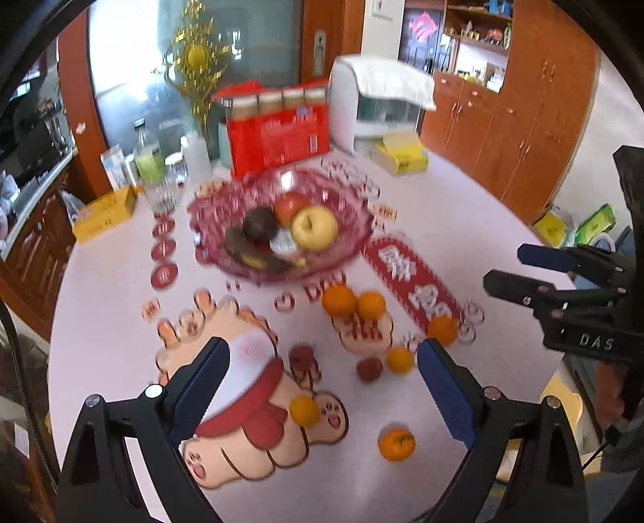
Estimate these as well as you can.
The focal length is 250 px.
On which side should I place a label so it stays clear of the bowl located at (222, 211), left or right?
Right.
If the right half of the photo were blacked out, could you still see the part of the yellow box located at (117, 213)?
Yes.
